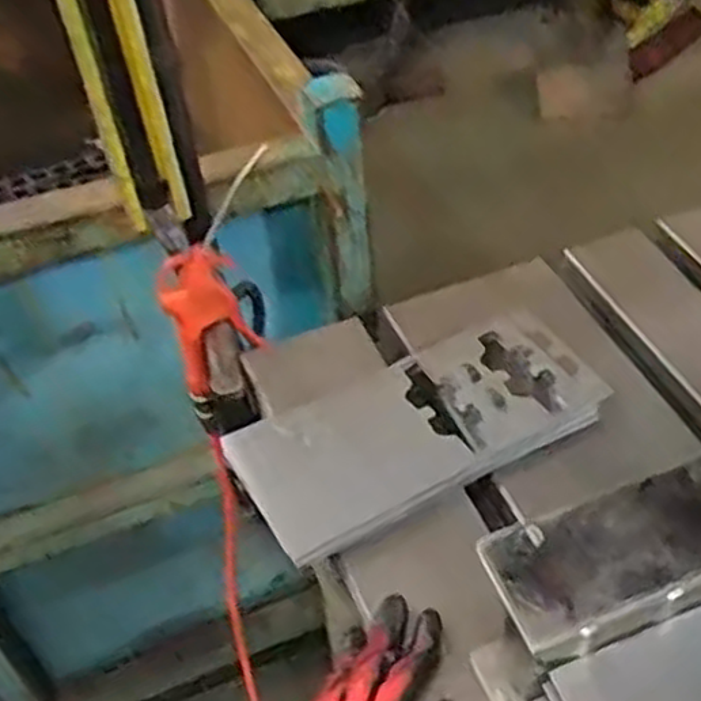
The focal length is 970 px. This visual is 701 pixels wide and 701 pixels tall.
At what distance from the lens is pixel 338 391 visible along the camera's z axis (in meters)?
0.761

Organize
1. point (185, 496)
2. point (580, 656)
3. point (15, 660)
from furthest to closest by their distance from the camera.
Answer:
point (15, 660), point (185, 496), point (580, 656)

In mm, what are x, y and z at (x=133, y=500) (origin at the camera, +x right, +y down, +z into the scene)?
(-286, 199, 1285)

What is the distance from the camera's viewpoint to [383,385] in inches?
29.72

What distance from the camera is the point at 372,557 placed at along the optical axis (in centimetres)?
70.4

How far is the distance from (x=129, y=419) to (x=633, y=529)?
86.0 centimetres

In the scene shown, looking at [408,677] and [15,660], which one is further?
[15,660]

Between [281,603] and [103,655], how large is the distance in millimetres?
292

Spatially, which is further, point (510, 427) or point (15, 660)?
point (15, 660)

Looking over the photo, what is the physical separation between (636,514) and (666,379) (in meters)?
0.296

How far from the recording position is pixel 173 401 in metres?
1.250

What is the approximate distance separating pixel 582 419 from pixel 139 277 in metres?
0.531

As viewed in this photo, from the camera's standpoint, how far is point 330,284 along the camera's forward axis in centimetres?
112.1

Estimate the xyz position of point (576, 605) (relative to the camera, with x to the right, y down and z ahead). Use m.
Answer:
(0.114, 0.129, 0.473)

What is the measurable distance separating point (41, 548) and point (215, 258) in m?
0.620

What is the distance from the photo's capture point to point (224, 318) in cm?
84.8

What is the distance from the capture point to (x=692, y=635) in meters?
0.487

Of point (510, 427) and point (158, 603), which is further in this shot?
point (158, 603)

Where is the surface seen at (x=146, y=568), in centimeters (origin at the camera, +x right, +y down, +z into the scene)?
(-30.6, 32.7, 144.4)

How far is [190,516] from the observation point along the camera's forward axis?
55.39 inches

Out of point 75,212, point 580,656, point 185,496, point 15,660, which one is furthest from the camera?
point 15,660

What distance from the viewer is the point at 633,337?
31.12 inches

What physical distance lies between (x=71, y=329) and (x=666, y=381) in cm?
64.0
